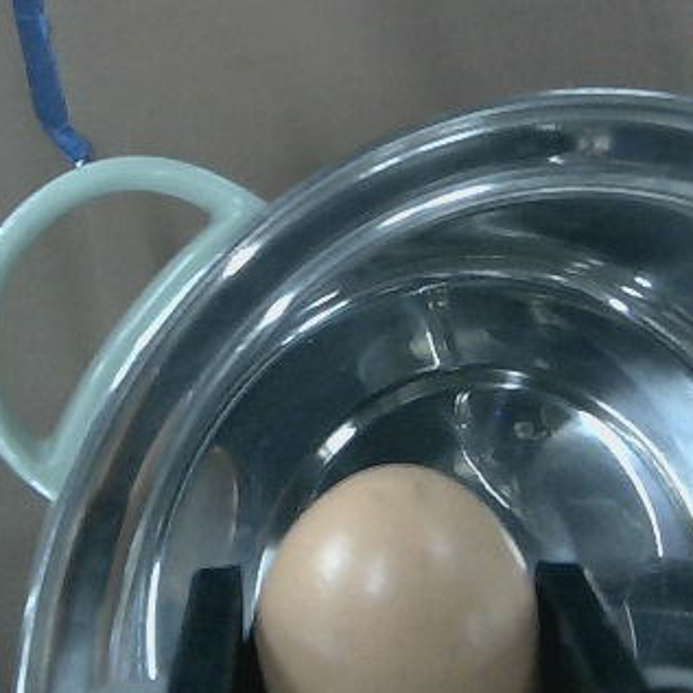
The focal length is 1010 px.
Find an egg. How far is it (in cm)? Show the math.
Position in the image: (396, 628)
Endpoints: (254, 626), (536, 626)
Size in pixels = 536 − 254 = 282 px
Physical size ≈ 3.9 cm
Depth = focal length × physical size ÷ size in pixels = 1010 × 3.9 ÷ 282 = 14.0 cm
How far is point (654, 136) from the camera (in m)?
0.21
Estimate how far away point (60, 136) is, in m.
0.32
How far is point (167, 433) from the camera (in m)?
0.20
